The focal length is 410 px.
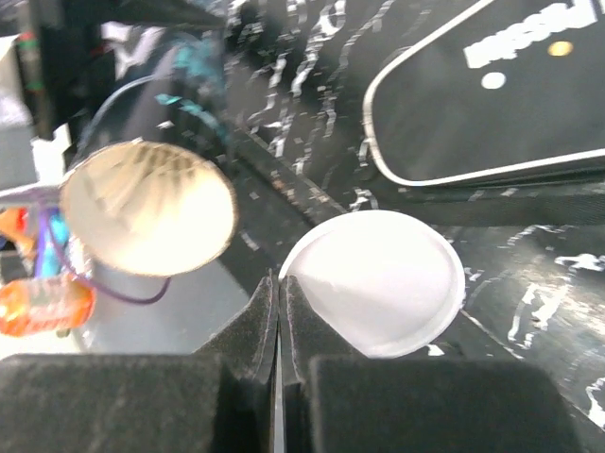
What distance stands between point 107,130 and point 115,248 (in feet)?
0.154

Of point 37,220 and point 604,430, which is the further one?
point 37,220

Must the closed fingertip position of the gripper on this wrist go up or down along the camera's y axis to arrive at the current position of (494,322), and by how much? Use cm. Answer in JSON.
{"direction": "down", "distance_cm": 4.7}

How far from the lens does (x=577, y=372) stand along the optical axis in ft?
0.864

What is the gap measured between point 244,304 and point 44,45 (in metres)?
0.329

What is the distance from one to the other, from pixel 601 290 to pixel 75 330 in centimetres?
90.6

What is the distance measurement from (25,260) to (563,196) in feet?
3.336

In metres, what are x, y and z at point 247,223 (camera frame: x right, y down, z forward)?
(-0.064, -0.004, 0.468)

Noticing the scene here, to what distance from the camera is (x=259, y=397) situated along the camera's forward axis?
4.6 centimetres

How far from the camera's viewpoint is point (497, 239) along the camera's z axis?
292mm

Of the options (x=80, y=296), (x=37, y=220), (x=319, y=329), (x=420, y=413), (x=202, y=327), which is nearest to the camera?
(x=420, y=413)

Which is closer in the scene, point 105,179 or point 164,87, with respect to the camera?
point 105,179

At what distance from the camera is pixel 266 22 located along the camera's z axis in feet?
1.425

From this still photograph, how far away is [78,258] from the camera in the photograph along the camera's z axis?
0.767 m

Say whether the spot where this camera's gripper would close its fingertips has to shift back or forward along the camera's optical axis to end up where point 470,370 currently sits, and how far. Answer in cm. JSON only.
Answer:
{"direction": "back", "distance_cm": 11.5}

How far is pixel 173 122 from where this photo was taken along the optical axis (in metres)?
0.155

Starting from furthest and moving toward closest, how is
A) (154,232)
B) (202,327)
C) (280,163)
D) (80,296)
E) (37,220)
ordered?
(37,220) > (80,296) > (202,327) > (280,163) > (154,232)

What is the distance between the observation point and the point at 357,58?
36.1 centimetres

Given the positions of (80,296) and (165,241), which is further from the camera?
(80,296)

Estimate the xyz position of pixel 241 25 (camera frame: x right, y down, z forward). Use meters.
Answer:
(-0.070, -0.227, 0.460)

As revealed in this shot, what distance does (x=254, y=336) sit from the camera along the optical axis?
0.088m

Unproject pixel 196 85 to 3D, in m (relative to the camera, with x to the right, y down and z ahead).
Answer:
(-0.050, -0.067, 0.191)

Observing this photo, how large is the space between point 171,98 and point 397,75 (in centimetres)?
20.5

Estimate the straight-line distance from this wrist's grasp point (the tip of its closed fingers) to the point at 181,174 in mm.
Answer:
56

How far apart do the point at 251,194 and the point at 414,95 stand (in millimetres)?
219

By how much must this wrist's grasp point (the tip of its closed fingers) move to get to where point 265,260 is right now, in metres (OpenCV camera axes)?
(-0.033, 0.016, 0.297)

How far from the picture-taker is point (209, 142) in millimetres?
158
